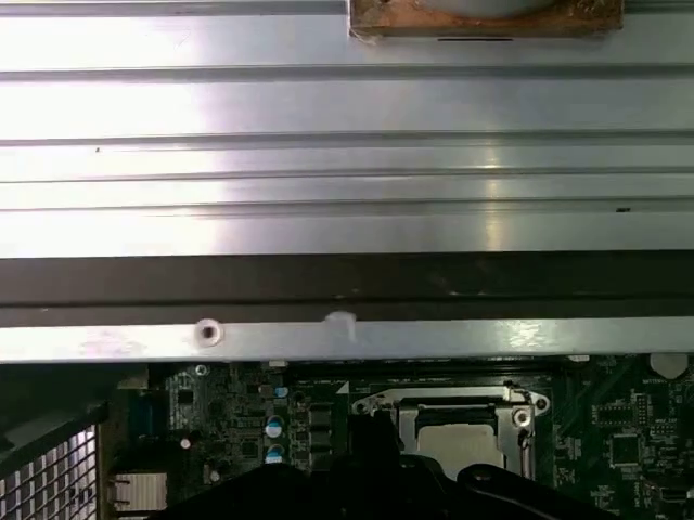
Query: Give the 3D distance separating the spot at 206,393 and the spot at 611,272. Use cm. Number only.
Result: 19.8
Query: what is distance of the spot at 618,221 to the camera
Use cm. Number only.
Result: 25.5
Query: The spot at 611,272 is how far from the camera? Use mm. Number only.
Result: 76
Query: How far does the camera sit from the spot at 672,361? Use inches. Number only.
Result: 8.7
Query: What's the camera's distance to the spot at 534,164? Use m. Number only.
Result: 0.254
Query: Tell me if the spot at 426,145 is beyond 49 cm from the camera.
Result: no
